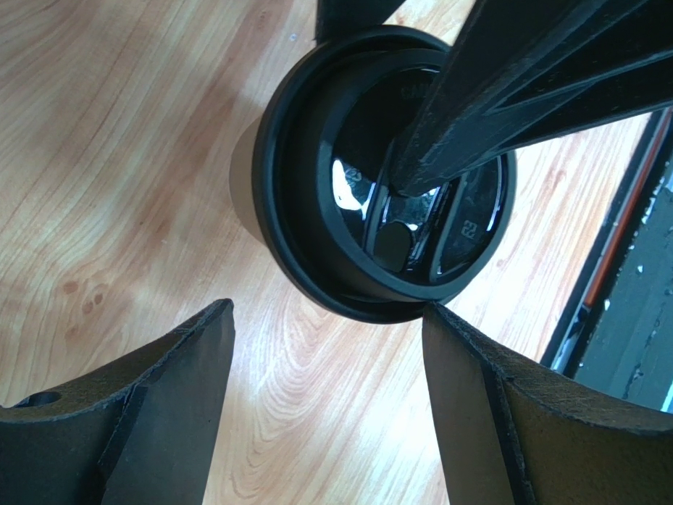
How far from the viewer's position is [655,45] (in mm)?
86

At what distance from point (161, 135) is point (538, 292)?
251mm

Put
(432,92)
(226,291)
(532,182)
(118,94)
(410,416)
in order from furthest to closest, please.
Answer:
(532,182) > (410,416) > (226,291) > (118,94) > (432,92)

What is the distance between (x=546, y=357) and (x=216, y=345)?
0.280 m

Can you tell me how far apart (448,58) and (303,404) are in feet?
0.637

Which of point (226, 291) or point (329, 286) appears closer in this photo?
point (329, 286)

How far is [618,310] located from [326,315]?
245mm

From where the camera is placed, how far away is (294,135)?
124mm

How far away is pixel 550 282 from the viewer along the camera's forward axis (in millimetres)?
319

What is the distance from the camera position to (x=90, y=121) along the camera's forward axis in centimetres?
18.3

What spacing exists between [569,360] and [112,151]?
33.0cm

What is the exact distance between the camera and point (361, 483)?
0.265 metres

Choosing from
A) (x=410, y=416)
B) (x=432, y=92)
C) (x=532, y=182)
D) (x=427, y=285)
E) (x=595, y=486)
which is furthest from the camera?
(x=532, y=182)

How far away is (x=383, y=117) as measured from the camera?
126 mm

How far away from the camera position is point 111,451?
65 mm

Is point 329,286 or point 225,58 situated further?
point 225,58

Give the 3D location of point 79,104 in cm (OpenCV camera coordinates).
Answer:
(-10.0, -5.7, 18.0)

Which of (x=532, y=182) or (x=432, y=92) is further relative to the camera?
(x=532, y=182)

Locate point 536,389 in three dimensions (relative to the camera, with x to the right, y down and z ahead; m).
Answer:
(0.034, 0.024, 0.081)

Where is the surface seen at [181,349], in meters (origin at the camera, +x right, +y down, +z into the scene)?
(-0.033, 0.021, 0.099)

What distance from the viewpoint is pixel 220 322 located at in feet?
0.417

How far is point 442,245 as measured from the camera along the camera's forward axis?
0.439 ft

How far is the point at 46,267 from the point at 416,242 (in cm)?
14.5
